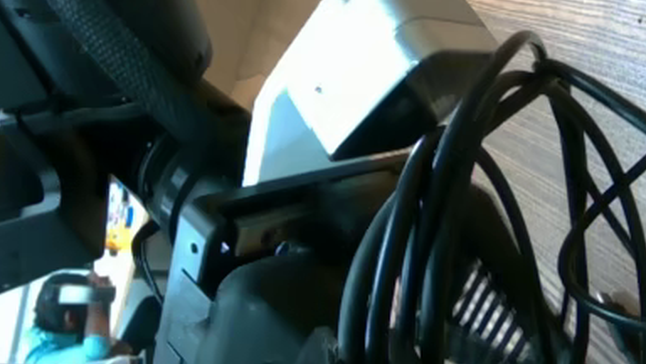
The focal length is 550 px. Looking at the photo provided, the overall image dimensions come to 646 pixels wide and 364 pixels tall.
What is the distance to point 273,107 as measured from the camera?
0.159 metres

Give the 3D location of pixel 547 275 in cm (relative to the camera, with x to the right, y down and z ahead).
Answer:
(12.7, 5.3, 30.1)

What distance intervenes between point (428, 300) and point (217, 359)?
0.060 metres

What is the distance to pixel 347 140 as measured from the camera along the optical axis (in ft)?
0.441

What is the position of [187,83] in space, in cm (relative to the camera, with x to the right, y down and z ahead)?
(-4.6, -3.4, 19.0)

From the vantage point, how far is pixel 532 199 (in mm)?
317

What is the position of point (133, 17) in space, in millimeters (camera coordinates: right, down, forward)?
(-57, -50, 166)

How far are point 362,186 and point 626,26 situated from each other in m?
0.204

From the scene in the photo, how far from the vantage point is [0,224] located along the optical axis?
0.190 meters

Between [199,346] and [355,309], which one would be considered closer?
[355,309]

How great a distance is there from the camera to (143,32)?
0.170 m

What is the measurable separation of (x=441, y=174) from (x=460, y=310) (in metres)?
0.093

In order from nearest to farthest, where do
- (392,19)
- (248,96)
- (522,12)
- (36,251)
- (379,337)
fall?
(379,337)
(392,19)
(36,251)
(522,12)
(248,96)

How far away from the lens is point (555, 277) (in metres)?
0.295

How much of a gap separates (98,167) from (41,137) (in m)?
0.023

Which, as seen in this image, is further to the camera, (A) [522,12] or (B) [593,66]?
(A) [522,12]

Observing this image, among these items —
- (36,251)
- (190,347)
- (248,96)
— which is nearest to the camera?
(190,347)

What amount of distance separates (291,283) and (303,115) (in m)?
0.045

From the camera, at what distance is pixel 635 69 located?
0.267 m

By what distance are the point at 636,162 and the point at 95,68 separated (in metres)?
0.245

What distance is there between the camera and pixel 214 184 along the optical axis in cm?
18.6

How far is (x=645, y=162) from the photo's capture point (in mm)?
251

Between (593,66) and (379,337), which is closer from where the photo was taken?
(379,337)
